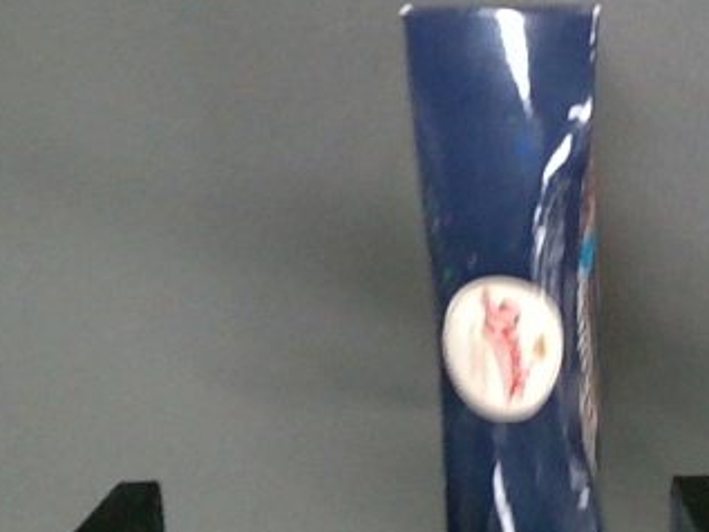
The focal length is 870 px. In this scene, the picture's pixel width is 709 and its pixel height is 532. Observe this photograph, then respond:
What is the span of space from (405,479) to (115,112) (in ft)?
0.56

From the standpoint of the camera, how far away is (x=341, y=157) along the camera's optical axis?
1.000 ft

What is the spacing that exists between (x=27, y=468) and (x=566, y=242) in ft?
0.89

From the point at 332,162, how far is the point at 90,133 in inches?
3.53

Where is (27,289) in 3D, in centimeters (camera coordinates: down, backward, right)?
(0.8, -35.0, -12.2)

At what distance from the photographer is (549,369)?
0.18 meters

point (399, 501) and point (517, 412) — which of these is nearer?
point (517, 412)

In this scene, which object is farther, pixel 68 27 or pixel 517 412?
pixel 68 27

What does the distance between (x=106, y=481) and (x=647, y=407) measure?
0.21m

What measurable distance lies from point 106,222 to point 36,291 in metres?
0.04

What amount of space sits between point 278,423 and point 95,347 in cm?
7.6

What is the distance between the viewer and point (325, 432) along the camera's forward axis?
13.28 inches

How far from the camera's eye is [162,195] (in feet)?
1.07

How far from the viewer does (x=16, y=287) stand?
1.152 ft

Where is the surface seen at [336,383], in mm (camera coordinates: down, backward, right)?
(43, -331, -6)

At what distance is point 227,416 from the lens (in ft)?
1.13

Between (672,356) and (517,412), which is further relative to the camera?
(672,356)

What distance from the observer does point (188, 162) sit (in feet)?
1.05

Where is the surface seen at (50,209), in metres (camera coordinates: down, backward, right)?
(-0.022, -0.338, -0.111)

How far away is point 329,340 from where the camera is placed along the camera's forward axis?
1.072 ft

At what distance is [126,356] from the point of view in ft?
1.15
